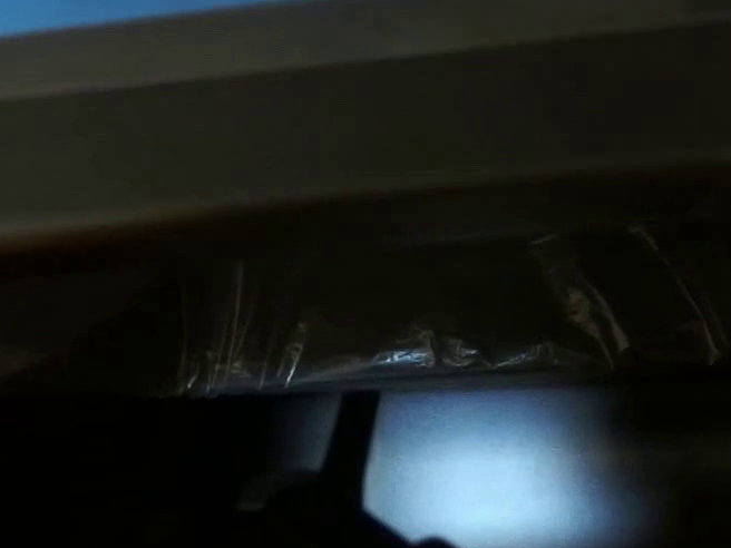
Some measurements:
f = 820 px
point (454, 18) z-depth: 0.082m
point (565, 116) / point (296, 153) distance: 0.027m
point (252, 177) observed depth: 0.085m
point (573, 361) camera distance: 0.462m
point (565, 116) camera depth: 0.078m
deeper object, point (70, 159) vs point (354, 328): point (354, 328)
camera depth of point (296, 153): 0.084m
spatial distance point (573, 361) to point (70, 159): 0.406m
